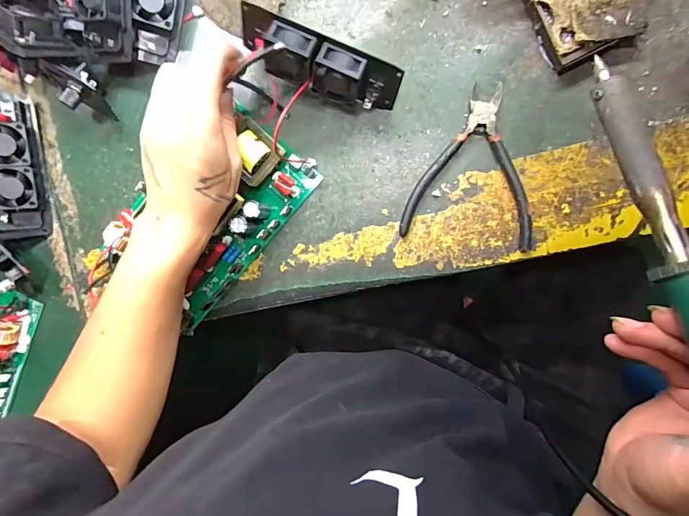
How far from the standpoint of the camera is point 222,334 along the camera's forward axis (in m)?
1.030

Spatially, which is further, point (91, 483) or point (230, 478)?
point (91, 483)

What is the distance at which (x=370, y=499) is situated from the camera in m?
0.226

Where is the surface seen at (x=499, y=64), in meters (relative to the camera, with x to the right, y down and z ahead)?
(0.136, -0.170, 0.361)

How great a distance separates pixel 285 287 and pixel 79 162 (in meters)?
0.250

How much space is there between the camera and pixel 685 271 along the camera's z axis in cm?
21.6

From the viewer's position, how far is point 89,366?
318mm

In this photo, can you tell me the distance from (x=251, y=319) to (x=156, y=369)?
2.340 feet

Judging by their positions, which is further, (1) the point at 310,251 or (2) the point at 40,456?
(1) the point at 310,251

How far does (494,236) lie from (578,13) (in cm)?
19.0

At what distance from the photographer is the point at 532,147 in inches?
14.42

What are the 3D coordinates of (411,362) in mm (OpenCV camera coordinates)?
(68, 106, 417)

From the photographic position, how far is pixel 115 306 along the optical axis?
1.062 ft

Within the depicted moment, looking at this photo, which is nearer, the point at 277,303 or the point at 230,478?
the point at 230,478

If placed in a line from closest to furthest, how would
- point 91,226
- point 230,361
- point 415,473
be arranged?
point 415,473
point 91,226
point 230,361

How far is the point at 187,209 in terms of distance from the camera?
0.320 metres

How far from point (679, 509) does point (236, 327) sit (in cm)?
93.7

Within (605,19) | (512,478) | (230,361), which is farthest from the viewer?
(230,361)

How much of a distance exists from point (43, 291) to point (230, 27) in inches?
13.41

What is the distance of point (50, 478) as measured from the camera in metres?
0.256

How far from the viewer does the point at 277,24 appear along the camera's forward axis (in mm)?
328

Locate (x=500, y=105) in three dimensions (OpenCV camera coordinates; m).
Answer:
(0.138, -0.135, 0.365)
